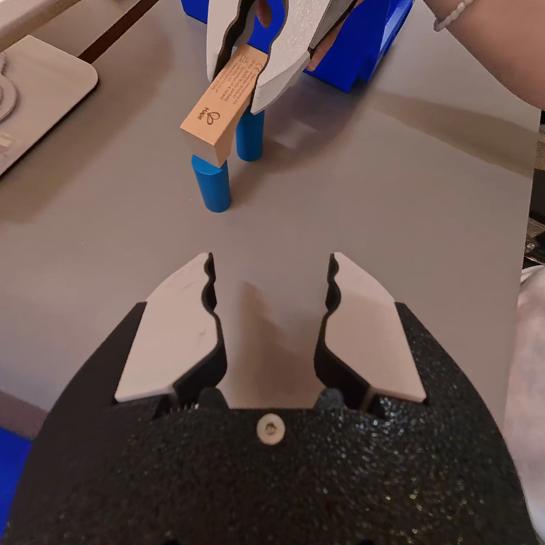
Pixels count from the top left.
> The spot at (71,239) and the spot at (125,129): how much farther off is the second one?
4.1 cm
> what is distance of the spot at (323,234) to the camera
25.5 cm
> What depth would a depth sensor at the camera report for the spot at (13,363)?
19.2 cm
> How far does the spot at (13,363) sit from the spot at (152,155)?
23.6 cm
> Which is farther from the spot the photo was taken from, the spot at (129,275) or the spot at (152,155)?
the spot at (152,155)
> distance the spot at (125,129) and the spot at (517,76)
41.7 cm
